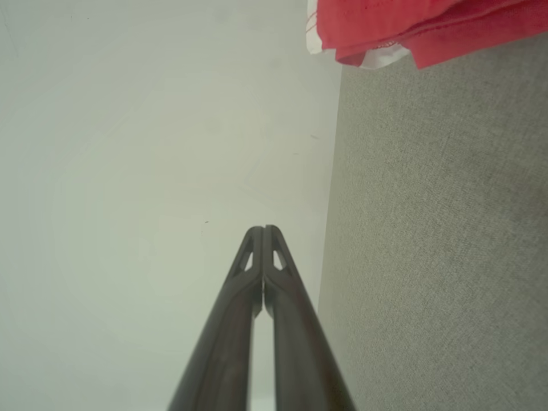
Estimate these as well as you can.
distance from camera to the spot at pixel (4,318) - 55 centimeters.
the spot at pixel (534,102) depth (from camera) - 12 centimeters.
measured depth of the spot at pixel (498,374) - 14 centimeters.
